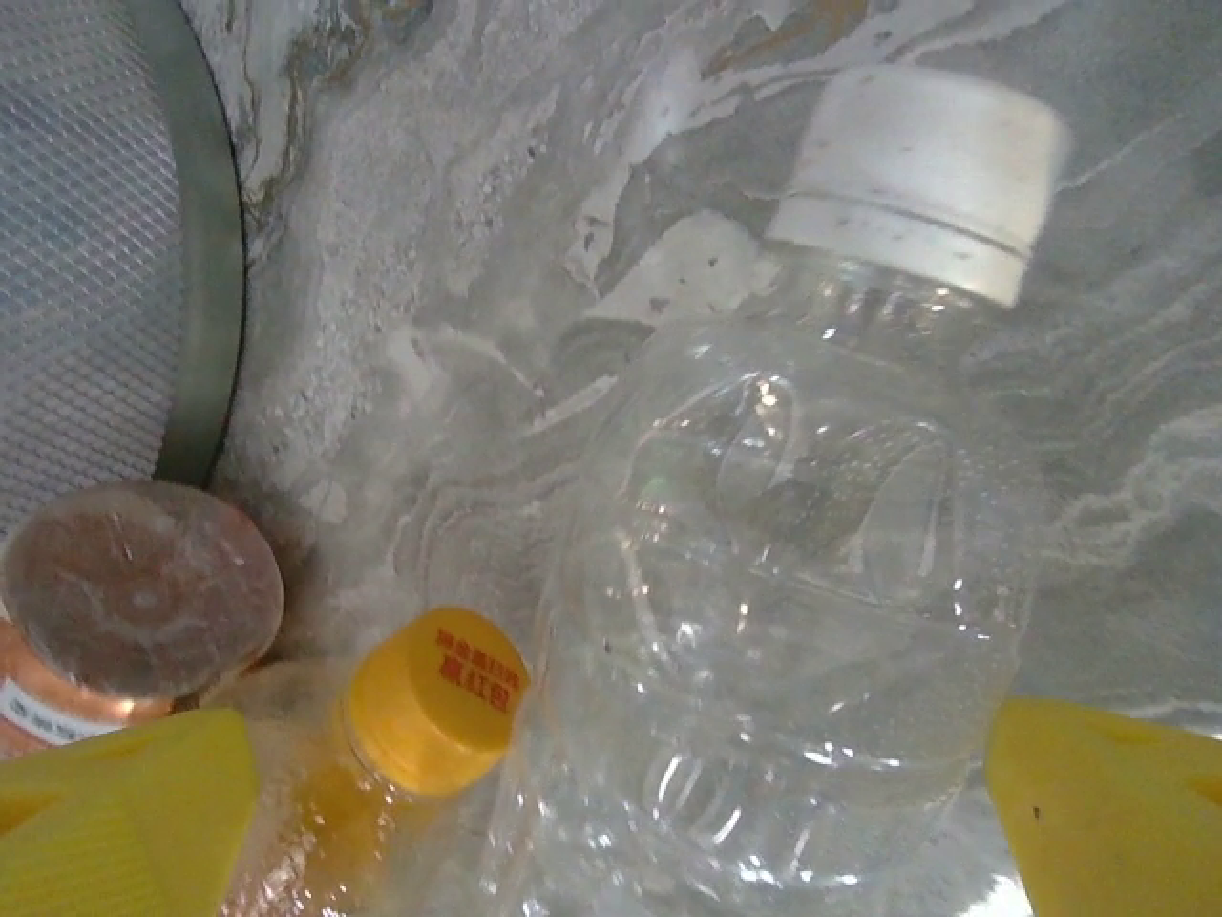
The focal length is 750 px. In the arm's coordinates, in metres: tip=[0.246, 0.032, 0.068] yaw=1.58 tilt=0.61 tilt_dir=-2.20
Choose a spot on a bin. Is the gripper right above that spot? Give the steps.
Bin: at (86, 251)
Where the gripper would land: (742, 636)
Error right in the image: about -0.133 m
Error up in the image: about 0.076 m
Image right, in the arm's axes = (cos(yaw), sin(yaw)) = (cos(1.58), sin(1.58)) = (-0.009, 1.000)
Image up, in the arm's axes = (-sin(yaw), cos(yaw)) = (-1.000, -0.009)
Move = error right * image right + error up * image up = -0.133 * (-0.009, 1.000) + 0.076 * (-1.000, -0.009) = (-0.075, -0.134) m
New position = tip + move = (0.246, 0.032) + (-0.075, -0.134) = (0.171, -0.102) m
Length of the move = sqrt((-0.075)^2 + (-0.134)^2) = 0.154 m
Lined up (within 0.02 m)? 0.154 >= 0.02, so no
